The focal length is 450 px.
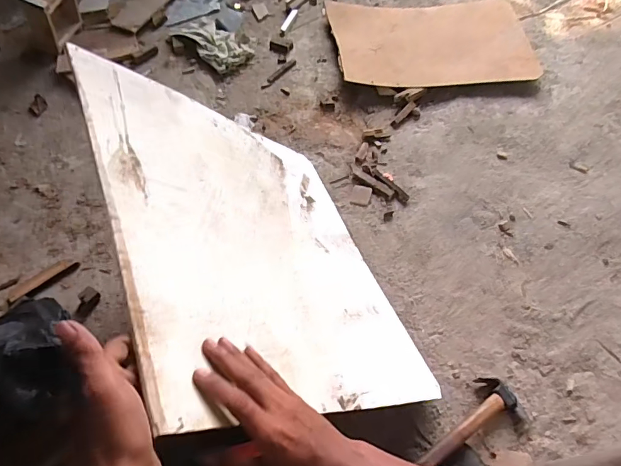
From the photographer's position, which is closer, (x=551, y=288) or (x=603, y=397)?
(x=603, y=397)

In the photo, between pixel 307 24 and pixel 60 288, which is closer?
pixel 60 288

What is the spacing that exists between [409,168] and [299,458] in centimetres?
79.2

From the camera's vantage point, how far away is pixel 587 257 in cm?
92.5

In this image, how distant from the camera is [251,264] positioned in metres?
0.589

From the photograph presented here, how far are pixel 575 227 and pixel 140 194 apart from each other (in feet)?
2.901

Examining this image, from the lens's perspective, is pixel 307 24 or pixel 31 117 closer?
pixel 31 117

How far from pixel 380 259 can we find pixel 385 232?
72 mm

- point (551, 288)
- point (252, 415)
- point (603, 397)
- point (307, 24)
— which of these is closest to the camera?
point (252, 415)

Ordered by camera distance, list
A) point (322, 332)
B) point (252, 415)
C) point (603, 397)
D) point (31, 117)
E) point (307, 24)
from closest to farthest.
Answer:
point (252, 415) < point (322, 332) < point (603, 397) < point (31, 117) < point (307, 24)

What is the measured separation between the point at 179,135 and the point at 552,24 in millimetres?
1189

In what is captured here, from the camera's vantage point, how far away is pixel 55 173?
1.022 m

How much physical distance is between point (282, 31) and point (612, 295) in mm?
1075

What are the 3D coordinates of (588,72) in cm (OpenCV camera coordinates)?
(74.6, -43.2, 121.5)

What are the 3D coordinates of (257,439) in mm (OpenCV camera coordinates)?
(-45, 178, 383)

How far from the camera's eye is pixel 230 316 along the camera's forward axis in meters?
0.489

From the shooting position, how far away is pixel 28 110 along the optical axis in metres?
1.128

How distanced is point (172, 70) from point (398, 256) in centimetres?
78.6

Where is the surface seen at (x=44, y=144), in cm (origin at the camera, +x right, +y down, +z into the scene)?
(-64.1, -21.3, 106.8)

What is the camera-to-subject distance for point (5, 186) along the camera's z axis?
3.295 ft

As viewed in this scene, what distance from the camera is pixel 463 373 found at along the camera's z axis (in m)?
0.810

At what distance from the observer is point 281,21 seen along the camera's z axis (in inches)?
53.20

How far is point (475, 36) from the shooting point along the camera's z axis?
4.170 feet
